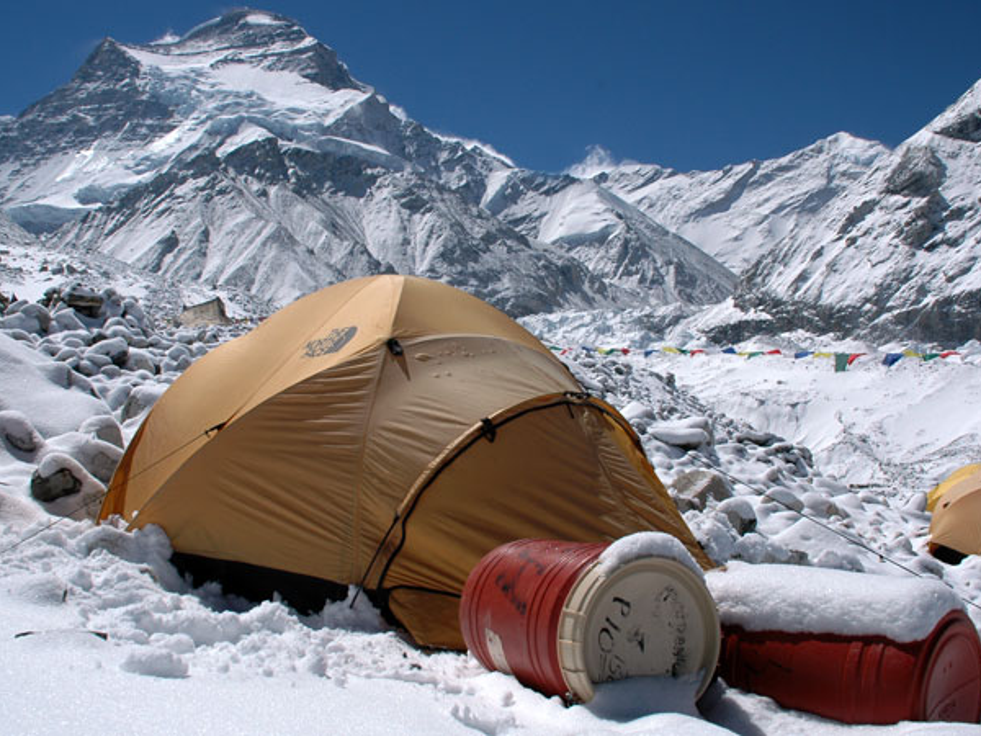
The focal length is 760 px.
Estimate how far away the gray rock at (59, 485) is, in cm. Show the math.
Endpoints: (30, 490), (82, 482)
Physical size ≈ 35.8 cm
Size in pixels = sqrt((82 - 30)^2 + (490 - 482)^2) = 53 px
Depth = focal length * physical size / size in pixels = 760 * 35.8 / 53 = 513.4 cm
